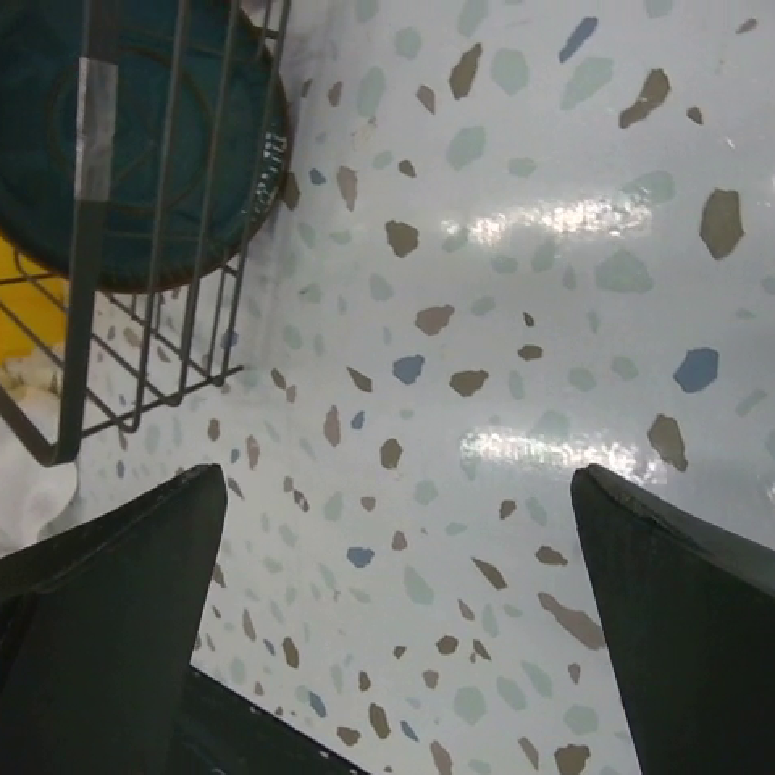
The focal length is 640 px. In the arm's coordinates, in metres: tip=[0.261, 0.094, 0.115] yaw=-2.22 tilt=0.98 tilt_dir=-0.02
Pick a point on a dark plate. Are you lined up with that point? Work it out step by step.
Dark plate: at (20, 121)
Going straight down, the gripper lands at: (592, 415)
Gap right in the picture: about -0.186 m
Gap up in the picture: about 0.110 m
Picture right, in the arm's axes = (cos(yaw), sin(yaw)) = (cos(-2.22), sin(-2.22)) = (-0.605, -0.797)
Picture up, in the arm's axes = (-sin(yaw), cos(yaw)) = (0.797, -0.605)
Move = gap right * picture right + gap up * picture up = -0.186 * (-0.605, -0.797) + 0.110 * (0.797, -0.605) = (0.200, 0.082) m
Goal = tip + move = (0.261, 0.094) + (0.200, 0.082) = (0.461, 0.176) m
Length of the move = sqrt(0.200^2 + 0.082^2) = 0.216 m
Lined up (within 0.02 m)? 0.216 >= 0.02, so no
